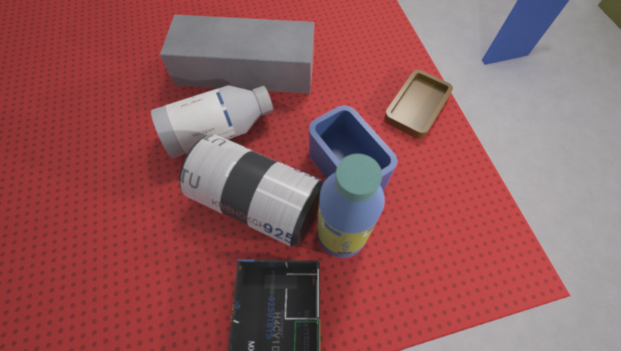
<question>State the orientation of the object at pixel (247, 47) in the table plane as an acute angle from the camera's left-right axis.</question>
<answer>4°</answer>
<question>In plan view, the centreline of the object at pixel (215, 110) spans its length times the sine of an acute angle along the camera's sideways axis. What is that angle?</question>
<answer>65°</answer>
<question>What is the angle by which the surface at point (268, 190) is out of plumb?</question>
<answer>78°</answer>
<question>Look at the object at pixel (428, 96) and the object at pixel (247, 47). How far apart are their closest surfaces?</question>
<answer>94 mm</answer>
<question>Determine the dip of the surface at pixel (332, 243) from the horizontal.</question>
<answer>90°</answer>
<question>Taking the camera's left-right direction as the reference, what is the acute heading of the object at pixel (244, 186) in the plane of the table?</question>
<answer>26°</answer>
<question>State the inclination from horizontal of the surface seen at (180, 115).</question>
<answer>11°</answer>
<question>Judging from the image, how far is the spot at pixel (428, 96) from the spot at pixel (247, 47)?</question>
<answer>218 mm</answer>
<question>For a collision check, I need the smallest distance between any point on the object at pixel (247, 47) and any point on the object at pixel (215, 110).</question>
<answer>20 mm</answer>
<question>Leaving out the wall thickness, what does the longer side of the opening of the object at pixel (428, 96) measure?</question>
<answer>74 mm</answer>
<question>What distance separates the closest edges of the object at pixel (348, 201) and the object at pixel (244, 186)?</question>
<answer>5 mm</answer>
